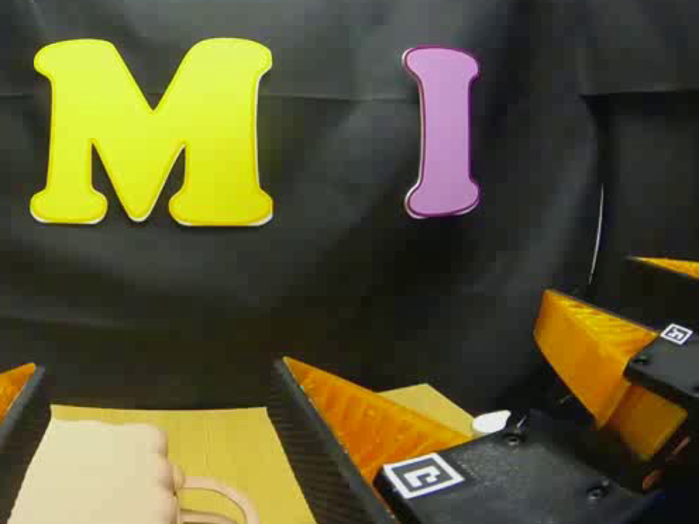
the wooden table at x=254, y=454 depth (from camera) (centimetres): 57.3
more remote of the surface at x=169, y=296 and the surface at x=517, y=173: surface at x=517, y=173
the surface at x=448, y=137 to the wooden table at x=254, y=454 dist (centimetres): 62.2
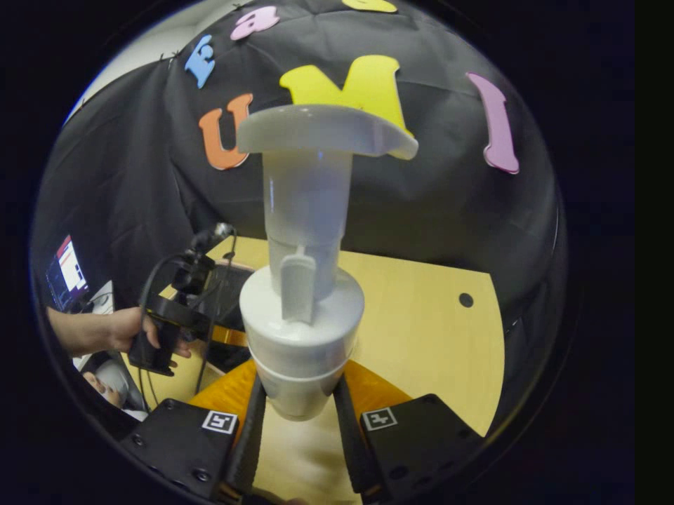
the white pump bottle at x=301, y=308 depth (from camera) (centimetres): 6.4
more remote of the wooden table at x=424, y=337 and the surface at x=394, y=194: surface at x=394, y=194
the white pump bottle at x=301, y=308 to the wooden table at x=424, y=337 dist (centimetres): 50.9
